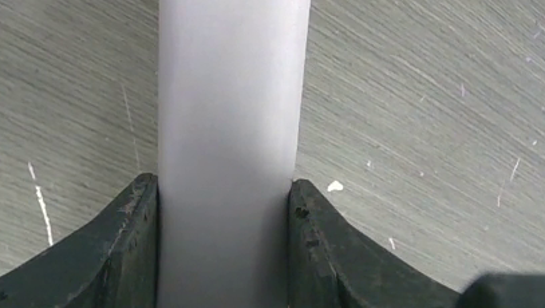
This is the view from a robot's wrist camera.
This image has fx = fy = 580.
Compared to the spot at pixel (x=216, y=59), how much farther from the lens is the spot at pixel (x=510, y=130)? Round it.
0.30 m
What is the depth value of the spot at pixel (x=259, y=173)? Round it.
0.13 m
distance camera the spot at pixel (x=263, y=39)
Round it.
0.13 m
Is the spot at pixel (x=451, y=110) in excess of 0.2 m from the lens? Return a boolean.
true
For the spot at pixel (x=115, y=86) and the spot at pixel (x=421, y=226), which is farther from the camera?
the spot at pixel (x=421, y=226)
